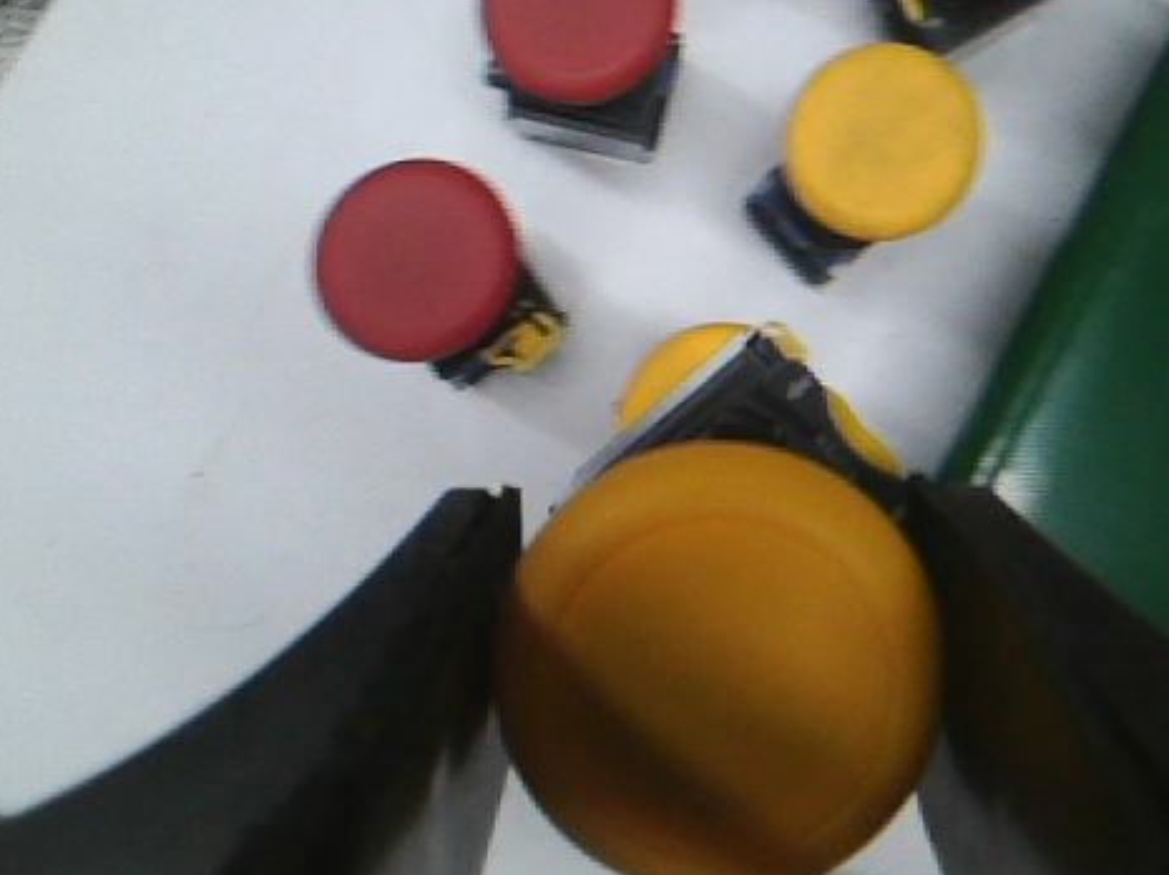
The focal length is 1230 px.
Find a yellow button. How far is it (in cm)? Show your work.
Location: (883, 129)
Edges: (883, 44), (883, 240)
Size in pixels = 240 - 44 = 196 px
Actual size: about 3.7 cm
Depth = focal length * actual size / size in pixels = 1230 * 3.7 / 196 = 23.2 cm
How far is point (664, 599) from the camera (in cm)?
10.3
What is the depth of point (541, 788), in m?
0.10
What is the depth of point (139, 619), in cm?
29.2
